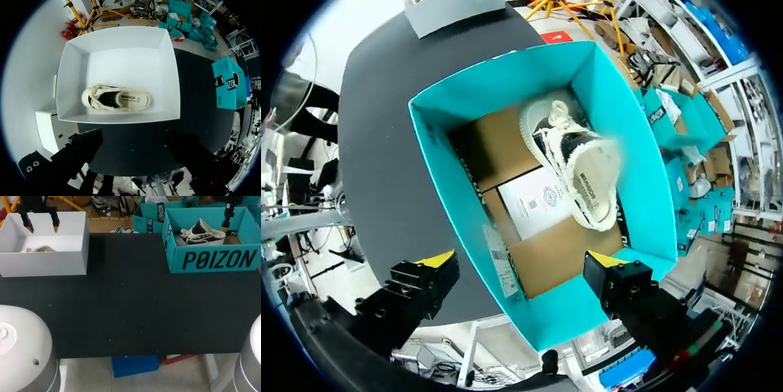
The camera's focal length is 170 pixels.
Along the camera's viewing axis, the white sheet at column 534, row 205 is thirty-three centimetres out.
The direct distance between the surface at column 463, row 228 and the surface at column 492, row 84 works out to twenty-one centimetres.
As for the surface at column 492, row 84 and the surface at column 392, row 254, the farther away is the surface at column 392, row 254.
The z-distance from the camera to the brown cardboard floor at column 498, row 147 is thirty-two centimetres.
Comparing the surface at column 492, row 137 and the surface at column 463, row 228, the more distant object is the surface at column 492, row 137.
